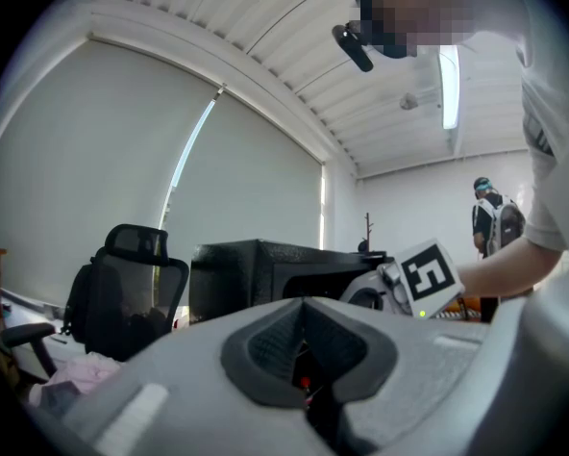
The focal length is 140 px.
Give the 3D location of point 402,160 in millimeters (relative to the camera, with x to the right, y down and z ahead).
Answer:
(2012, -1190, 1916)

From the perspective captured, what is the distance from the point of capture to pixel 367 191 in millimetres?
2452

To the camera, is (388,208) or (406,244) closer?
(406,244)

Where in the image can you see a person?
(487, 217)

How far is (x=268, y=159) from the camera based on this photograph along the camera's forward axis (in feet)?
4.63

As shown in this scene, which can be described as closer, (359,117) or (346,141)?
(359,117)

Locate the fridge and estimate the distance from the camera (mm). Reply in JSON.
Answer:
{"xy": [258, 276], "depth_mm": 122}

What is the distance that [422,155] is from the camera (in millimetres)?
1662

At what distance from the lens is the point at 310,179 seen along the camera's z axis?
1.87 m

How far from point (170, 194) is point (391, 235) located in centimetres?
281.6

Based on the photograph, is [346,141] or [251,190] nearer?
[251,190]

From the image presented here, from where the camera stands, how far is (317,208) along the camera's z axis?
1.92 meters

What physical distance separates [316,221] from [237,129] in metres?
1.39

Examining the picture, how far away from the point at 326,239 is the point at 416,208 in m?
1.64

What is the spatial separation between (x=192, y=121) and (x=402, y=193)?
2.95 m

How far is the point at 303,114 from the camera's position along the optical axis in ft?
4.70

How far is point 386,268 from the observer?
168mm

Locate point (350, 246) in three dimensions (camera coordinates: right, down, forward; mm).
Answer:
(1010, 291, 2084)

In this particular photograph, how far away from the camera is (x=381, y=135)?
1.64 metres
